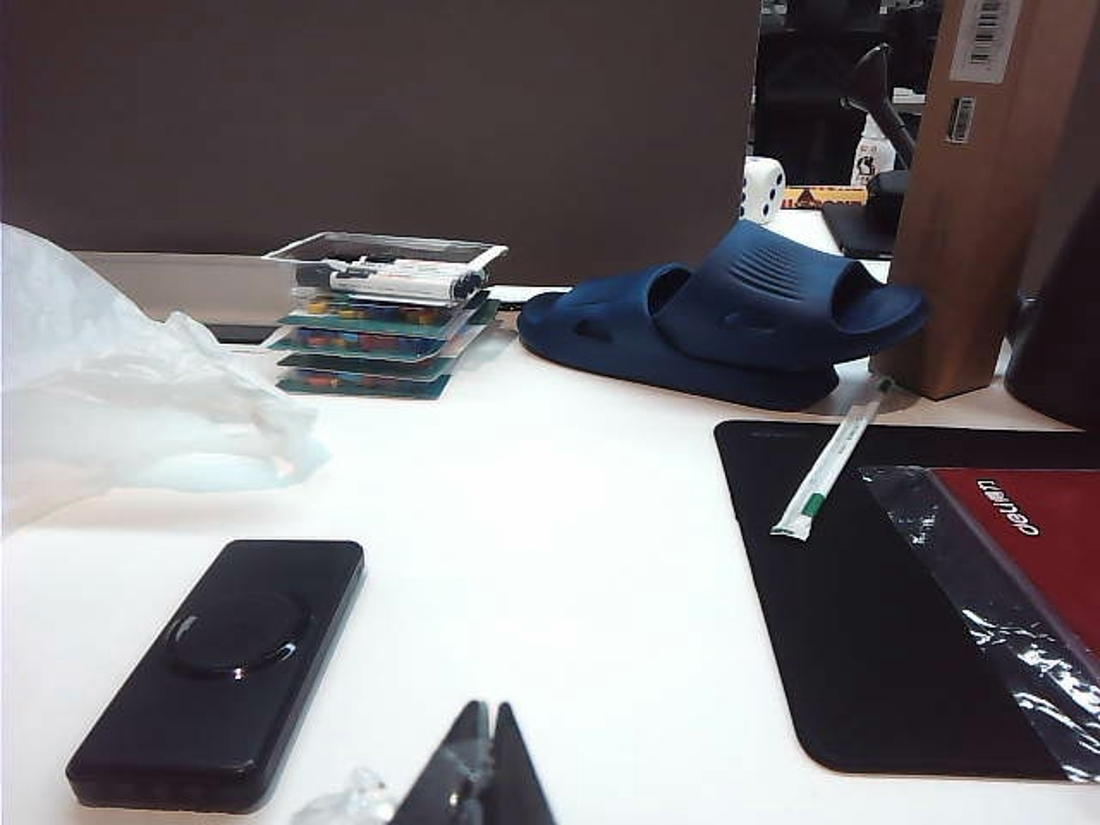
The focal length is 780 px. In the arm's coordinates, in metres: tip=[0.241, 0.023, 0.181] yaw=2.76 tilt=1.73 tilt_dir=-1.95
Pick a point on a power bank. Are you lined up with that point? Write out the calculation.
Power bank: at (222, 666)
Where the gripper would land if lowered vertically: below the image
Gap right in the image: about -0.128 m
Gap up in the image: about 0.169 m
Image right, in the arm's axes = (cos(yaw), sin(yaw)) = (cos(2.76), sin(2.76)) = (-0.928, 0.372)
Image up, in the arm's axes = (-sin(yaw), cos(yaw)) = (-0.372, -0.928)
Move = gap right * image right + gap up * image up = -0.128 * (-0.928, 0.372) + 0.169 * (-0.372, -0.928) = (0.056, -0.204) m
Goal = tip + move = (0.241, 0.023) + (0.056, -0.204) = (0.297, -0.181) m
Distance to move = sqrt(0.056^2 + (-0.204)^2) = 0.212 m
Lined up (within 0.02 m)? 0.212 >= 0.02, so no
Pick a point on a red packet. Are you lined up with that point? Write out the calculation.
Red packet: at (1023, 552)
Where the gripper would land if lowered vertically: below the image
Gap right in the image: about 0.240 m
Gap up in the image: about 0.277 m
Image right, in the arm's axes = (cos(yaw), sin(yaw)) = (cos(2.76), sin(2.76)) = (-0.928, 0.372)
Image up, in the arm's axes = (-sin(yaw), cos(yaw)) = (-0.372, -0.928)
Move = gap right * image right + gap up * image up = 0.240 * (-0.928, 0.372) + 0.277 * (-0.372, -0.928) = (-0.326, -0.168) m
Goal = tip + move = (0.241, 0.023) + (-0.326, -0.168) = (-0.085, -0.145) m
Distance to move = sqrt((-0.326)^2 + (-0.168)^2) = 0.367 m
Lined up (within 0.02 m)? 0.367 >= 0.02, so no
